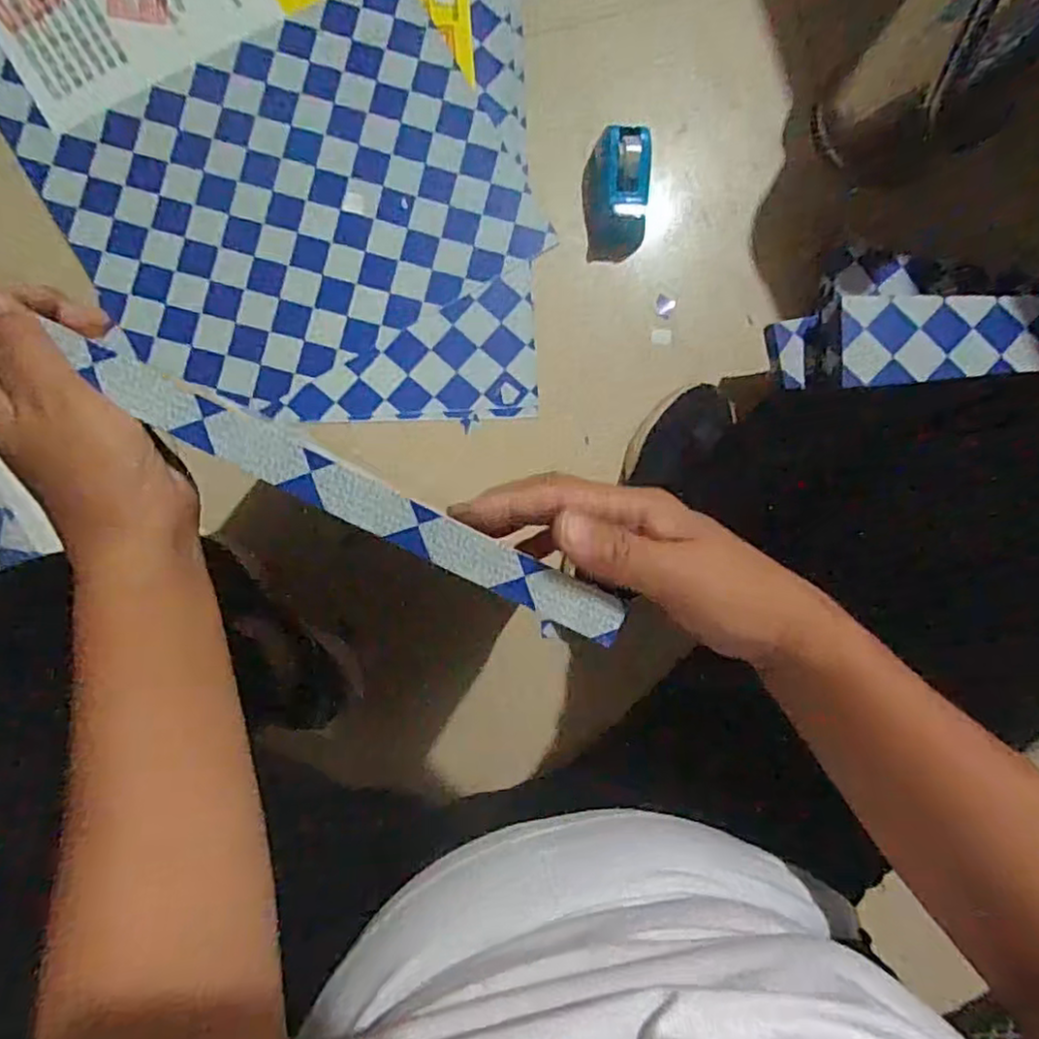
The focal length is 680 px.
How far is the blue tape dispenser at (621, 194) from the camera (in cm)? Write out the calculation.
Opposite edges: (621, 125), (613, 263)
Real size ≈ 14.7 cm
Apparent size = √((621 - 613)² + (263 - 125)²) = 138 px
Distance = focal length · real size / apparent size = 680 · 14.7 / 138 = 72.4 cm
